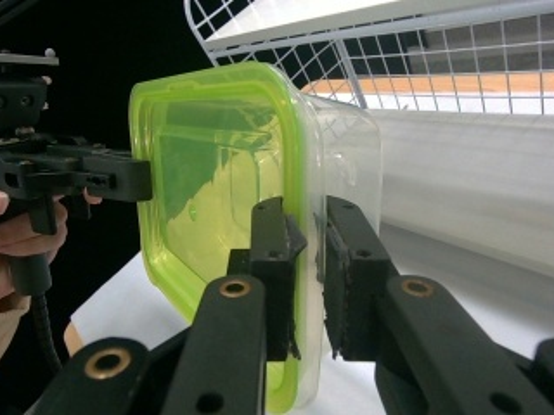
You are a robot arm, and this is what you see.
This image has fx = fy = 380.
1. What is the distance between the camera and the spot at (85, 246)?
122.0 centimetres
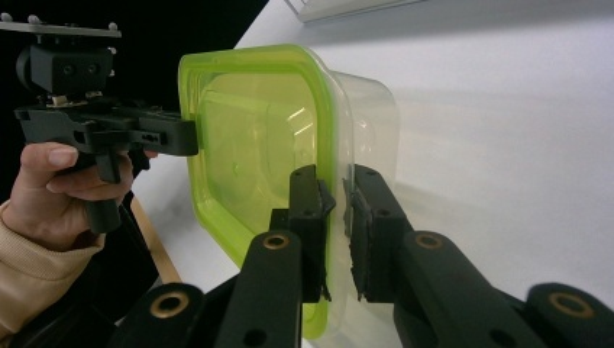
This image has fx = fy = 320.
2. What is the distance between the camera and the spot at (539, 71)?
16.3 centimetres
